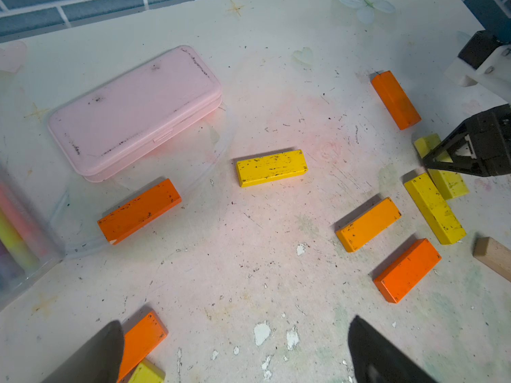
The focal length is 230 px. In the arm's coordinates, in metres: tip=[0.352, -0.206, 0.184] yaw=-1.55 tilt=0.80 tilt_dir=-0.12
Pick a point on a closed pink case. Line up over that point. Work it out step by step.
Closed pink case: pixel (135, 113)
Where the gripper would land: (214, 291)
Gap right in the image ≈ -0.099 m
Gap up in the image ≈ 0.186 m
Image right, in the arm's axes = (cos(yaw), sin(yaw)) = (cos(-1.55), sin(-1.55)) = (0.021, -1.000)
Image up, in the arm's axes = (-sin(yaw), cos(yaw)) = (1.000, 0.021)
Move = gap right × image right + gap up × image up = -0.099 × (0.021, -1.000) + 0.186 × (1.000, 0.021) = (0.184, 0.103) m
Goal = tip + move = (0.352, -0.206) + (0.184, 0.103) = (0.536, -0.103) m
Length of the move = √(0.184² + 0.103²) = 0.211 m
Lined up before the move (within 0.02 m)? 0.211 ≥ 0.02, so no
